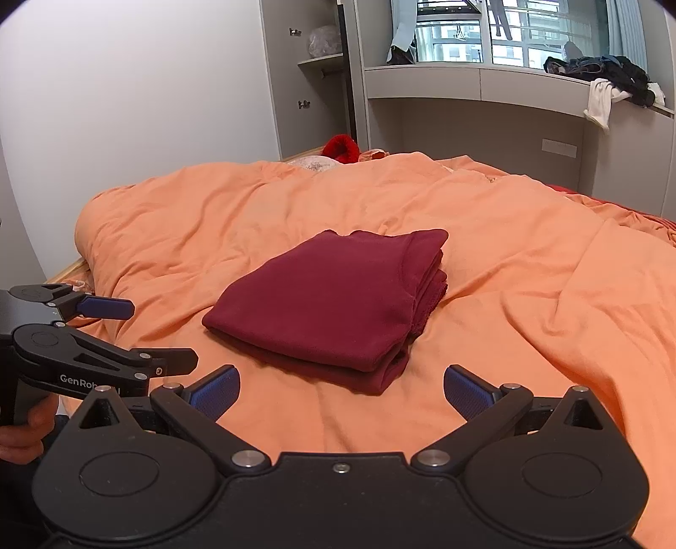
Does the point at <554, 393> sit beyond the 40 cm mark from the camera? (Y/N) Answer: N
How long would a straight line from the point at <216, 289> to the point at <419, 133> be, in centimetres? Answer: 216.6 cm
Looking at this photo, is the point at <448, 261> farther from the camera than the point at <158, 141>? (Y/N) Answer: N
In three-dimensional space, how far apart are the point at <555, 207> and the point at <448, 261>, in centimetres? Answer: 31.8 cm
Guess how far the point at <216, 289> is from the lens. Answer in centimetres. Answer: 39.3 cm
